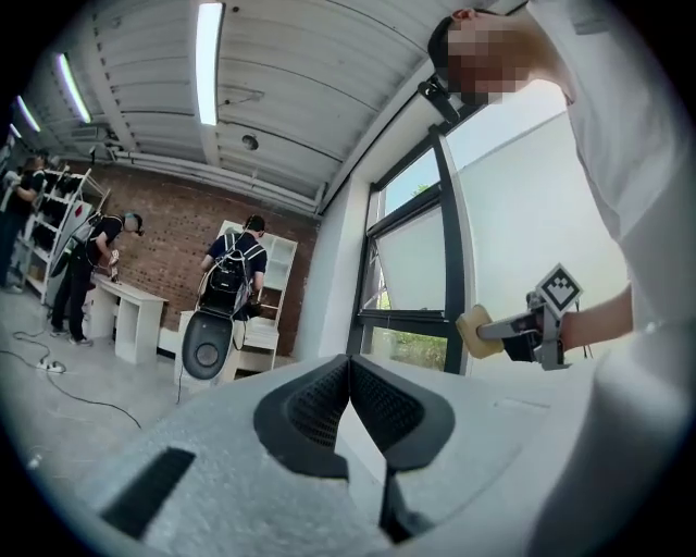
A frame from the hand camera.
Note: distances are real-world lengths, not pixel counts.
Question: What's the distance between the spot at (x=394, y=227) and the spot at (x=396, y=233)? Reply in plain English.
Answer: Between the spot at (x=394, y=227) and the spot at (x=396, y=233), the distance is 0.06 m.

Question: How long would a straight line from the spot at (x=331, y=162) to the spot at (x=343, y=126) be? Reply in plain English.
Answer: The spot at (x=343, y=126) lies at a distance from the spot at (x=331, y=162) of about 0.56 m.

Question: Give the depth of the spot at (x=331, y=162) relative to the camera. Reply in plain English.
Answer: Seen from the camera, the spot at (x=331, y=162) lies at a depth of 1.95 m.

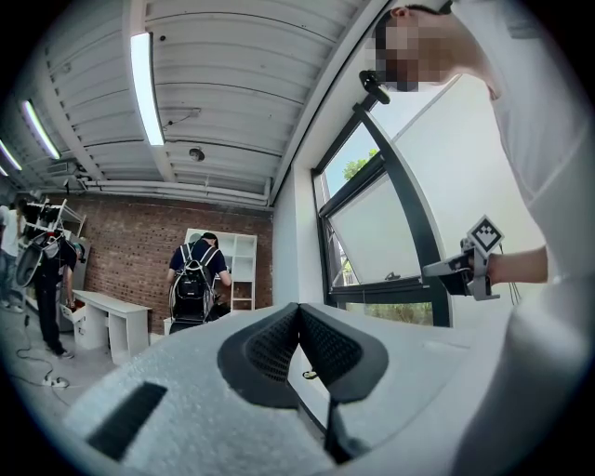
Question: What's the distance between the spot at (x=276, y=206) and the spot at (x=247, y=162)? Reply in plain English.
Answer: Between the spot at (x=276, y=206) and the spot at (x=247, y=162), the distance is 0.88 m.

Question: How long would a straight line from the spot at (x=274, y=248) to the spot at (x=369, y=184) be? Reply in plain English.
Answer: The spot at (x=369, y=184) lies at a distance from the spot at (x=274, y=248) of about 1.65 m.

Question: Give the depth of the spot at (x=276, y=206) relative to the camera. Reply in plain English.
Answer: Seen from the camera, the spot at (x=276, y=206) lies at a depth of 2.42 m.

